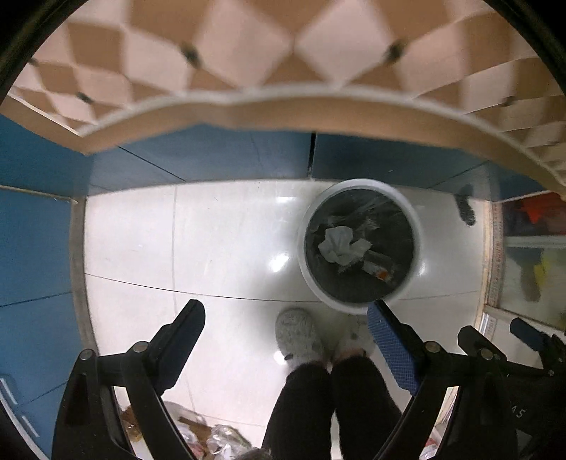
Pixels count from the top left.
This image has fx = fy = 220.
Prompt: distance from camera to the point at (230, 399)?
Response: 63.0 centimetres

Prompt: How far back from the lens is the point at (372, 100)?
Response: 13.9 centimetres

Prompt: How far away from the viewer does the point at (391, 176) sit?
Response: 44.8 centimetres

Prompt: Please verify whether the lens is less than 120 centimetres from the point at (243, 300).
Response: yes

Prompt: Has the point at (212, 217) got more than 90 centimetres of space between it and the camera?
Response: no

